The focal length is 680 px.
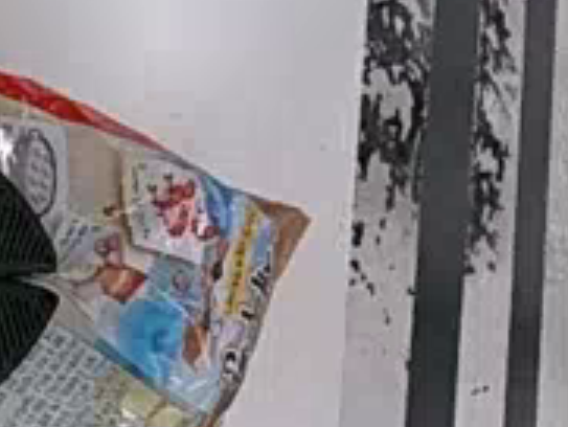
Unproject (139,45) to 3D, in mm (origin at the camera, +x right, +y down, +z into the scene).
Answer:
(-96, -111, 463)

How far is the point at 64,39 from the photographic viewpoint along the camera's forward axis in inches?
16.57

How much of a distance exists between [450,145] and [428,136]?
5.85 inches

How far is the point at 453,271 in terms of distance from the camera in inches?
92.42

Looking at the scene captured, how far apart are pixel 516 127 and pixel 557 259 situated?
0.683 meters

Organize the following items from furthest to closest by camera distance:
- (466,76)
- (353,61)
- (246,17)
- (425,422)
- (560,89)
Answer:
1. (560,89)
2. (466,76)
3. (425,422)
4. (353,61)
5. (246,17)

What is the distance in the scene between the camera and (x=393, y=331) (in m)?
2.041

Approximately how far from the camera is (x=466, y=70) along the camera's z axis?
249.0cm

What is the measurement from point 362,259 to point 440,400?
0.650m

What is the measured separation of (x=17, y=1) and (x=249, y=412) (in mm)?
324

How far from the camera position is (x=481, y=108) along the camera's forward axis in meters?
2.578

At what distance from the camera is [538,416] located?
111.86 inches

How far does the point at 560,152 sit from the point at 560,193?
0.186 m

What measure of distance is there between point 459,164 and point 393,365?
2.605 feet

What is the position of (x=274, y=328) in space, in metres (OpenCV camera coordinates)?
(-0.008, 0.092, 0.540)

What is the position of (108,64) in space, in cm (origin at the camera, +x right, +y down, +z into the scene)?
(-11.3, -9.5, 44.3)

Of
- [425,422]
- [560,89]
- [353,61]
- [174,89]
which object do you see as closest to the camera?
[174,89]

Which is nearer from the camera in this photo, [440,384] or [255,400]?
[255,400]

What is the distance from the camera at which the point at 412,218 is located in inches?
85.14

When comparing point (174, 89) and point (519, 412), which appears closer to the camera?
point (174, 89)

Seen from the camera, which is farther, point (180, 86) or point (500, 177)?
point (500, 177)

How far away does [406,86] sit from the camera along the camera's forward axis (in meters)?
2.184

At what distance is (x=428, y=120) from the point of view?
7.467 ft
